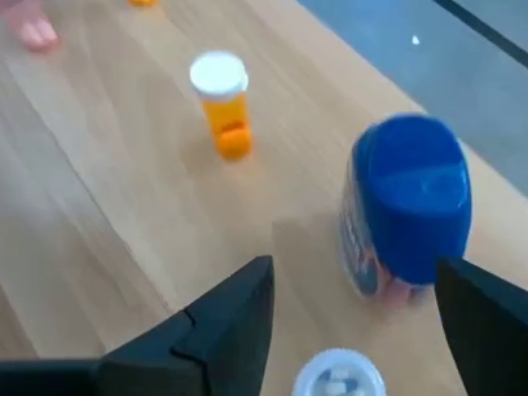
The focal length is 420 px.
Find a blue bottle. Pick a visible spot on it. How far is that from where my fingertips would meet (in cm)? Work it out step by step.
Where the fingertips would meet: at (362, 271), depth ≈ 10.9 cm
Blue bottle: at (407, 199), depth ≈ 14.2 cm
Ahead = object depth − fingertip depth = 14.2 − 10.9 = 3.3 cm
Right of the fingertips ≈ 1.8 cm
Down from the fingertips ≈ -1.9 cm
Straight-line distance = √(ahead² + right² + down²) = √(3.3² + 1.8² + (-1.9)²) = 4.2 cm
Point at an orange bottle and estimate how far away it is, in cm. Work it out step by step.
Position in the image: (219, 78)
Edge pixels: (205, 112), (246, 96)
Span in pixels = √((246 − 205)² + (112 − 96)²) = 44 px
True span ≈ 2.2 cm
Distance = focal length × true span / span in pixels = 420 × 2.2 / 44 = 21.0 cm
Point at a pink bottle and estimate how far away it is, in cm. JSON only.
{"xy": [23, 18], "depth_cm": 26.5}
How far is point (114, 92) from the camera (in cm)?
27.0
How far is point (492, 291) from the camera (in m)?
0.082
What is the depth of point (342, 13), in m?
1.770
